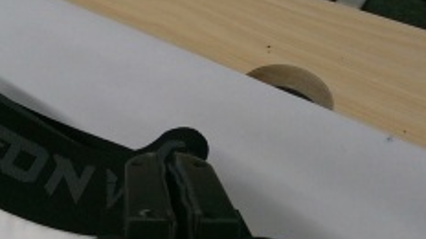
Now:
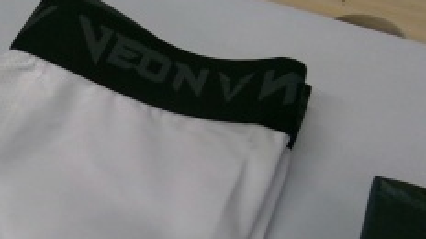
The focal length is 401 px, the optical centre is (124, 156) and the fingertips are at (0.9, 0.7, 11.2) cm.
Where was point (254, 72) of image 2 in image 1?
[146, 165]
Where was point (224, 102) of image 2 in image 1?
[105, 209]
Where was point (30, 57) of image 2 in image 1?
out of view
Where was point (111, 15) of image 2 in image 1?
out of view
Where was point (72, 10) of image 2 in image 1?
out of view
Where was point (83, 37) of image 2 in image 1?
out of view
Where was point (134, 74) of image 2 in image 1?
out of view
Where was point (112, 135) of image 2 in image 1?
out of view
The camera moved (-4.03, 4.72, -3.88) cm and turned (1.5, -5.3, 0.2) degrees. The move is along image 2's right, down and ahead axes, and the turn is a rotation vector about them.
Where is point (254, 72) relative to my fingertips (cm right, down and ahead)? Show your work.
Match in image 1: (146, 165)
Lens distortion: small
Without the rotation = (146, 165) rotated by (-1.5, 5.3, -0.2) degrees = (184, 176)
Shift in y = 176 - 72 = 104 px
Pixels from centre = 176 - 156 = 20 px
Depth = (focal length × move down - pixels from centre × move ahead) / shift = (401 × 4.72 - 20 × (-3.88)) / 104 = (1892.72 - (-77.6)) / 104 = 1970.32 / 104 = 18.9 cm
Right of the camera = (x - centre x) × depth / focal length = (254 - 124) × 18.9 / 401 = 6.1 cm
Down from the camera = (y - centre y) × depth / focal length = (72 - 156) × 18.9 / 401 = -4.0 cm
From the fingertips = (right, down, depth) - fingertips = (6.1, -4.0, 18.9) - (0.9, 0.7, 11.2) = (5.2, -4.7, 7.7) cm
If I closed now, would that point be between the fingertips? no
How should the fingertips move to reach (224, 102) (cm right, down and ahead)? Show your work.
Match in image 1: (105, 209)
Lens distortion: small
Without the rotation = (105, 209) rotated by (-1.5, 5.3, -0.2) degrees = (142, 220)
Shift in y = 220 - 102 = 118 px
Pixels from centre = 220 - 156 = 64 px
Depth = (focal length × move down - pixels from centre × move ahead) / shift = (401 × 4.72 - 64 × (-3.88)) / 118 = (1892.72 - (-248.32)) / 118 = 2141.04 / 118 = 18.1 cm
Right of the camera = (x - centre x) × depth / focal length = (224 - 124) × 18.1 / 401 = 4.5 cm
Down from the camera = (y - centre y) × depth / focal length = (102 - 156) × 18.1 / 401 = -2.4 cm
From the fingertips = (right, down, depth) - fingertips = (4.5, -2.4, 18.1) - (0.9, 0.7, 11.2) = (3.6, -3.1, 6.9) cm
If I closed now, would that point be between the fingertips? no
